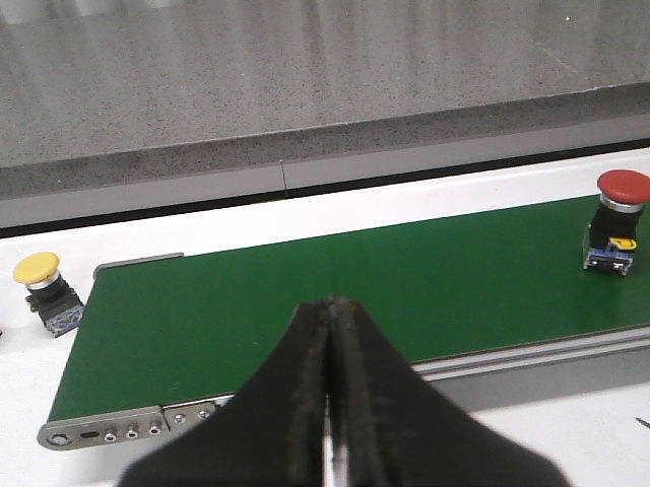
Input: From the camera's point of view, which is nearer: the spot at (379, 364) or the spot at (201, 317)?
Output: That would be the spot at (379, 364).
Input: Which is the more faraway one, the spot at (452, 361) or the spot at (488, 441)?
Output: That's the spot at (452, 361).
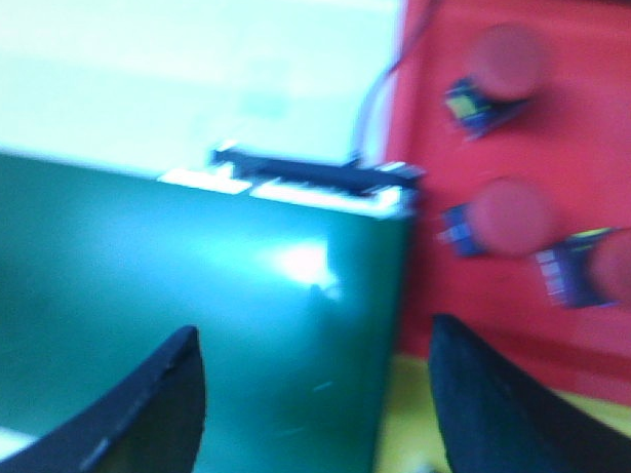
Input: From the camera's point of view, which is nearer: the spot at (365, 283) or the spot at (92, 417)?
Output: That would be the spot at (92, 417).
Input: Which is the more faraway one, the spot at (123, 437) or the spot at (588, 247)?
Output: That's the spot at (588, 247).
